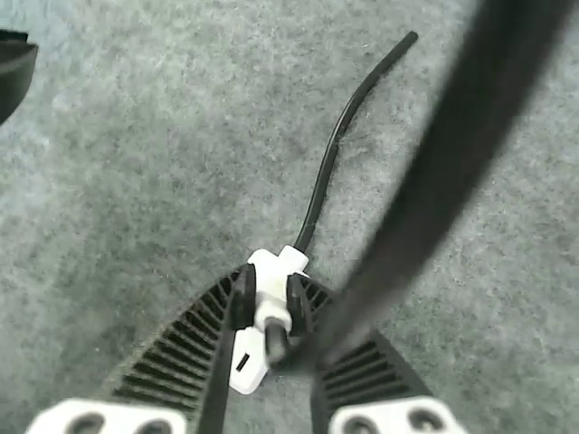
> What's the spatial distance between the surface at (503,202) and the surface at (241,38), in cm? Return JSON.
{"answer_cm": 14.6}
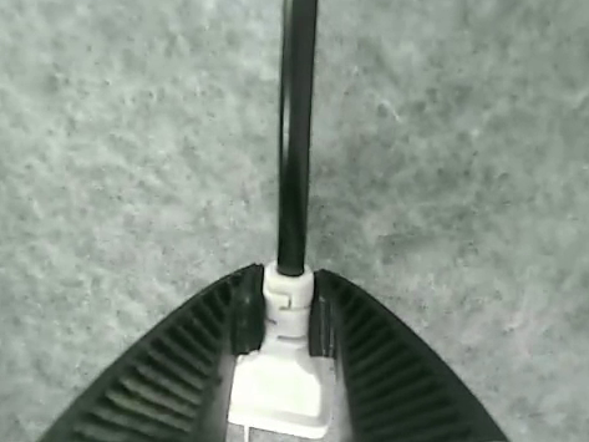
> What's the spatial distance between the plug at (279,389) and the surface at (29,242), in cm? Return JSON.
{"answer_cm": 7.5}
